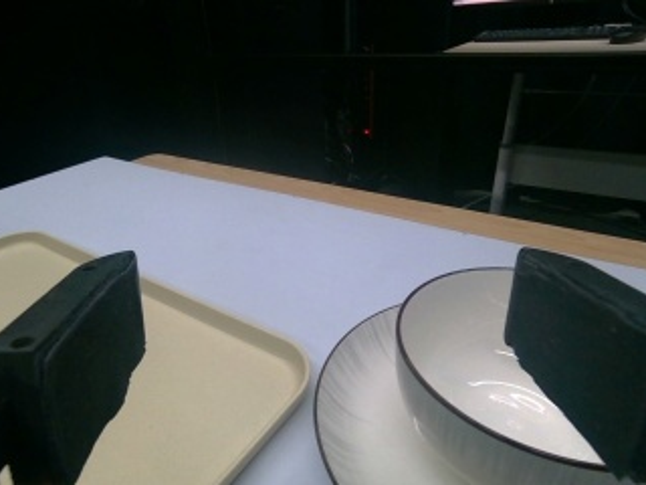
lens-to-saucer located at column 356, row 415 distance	22.7 centimetres
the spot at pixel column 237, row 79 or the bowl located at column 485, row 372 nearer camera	The bowl located at column 485, row 372
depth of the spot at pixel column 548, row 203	175.7 centimetres
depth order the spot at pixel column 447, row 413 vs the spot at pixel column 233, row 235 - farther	The spot at pixel column 233, row 235
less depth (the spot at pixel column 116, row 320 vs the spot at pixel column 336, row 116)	The spot at pixel column 116, row 320
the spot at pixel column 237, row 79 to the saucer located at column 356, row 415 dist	148.7 centimetres
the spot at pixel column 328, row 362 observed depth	23.2 centimetres
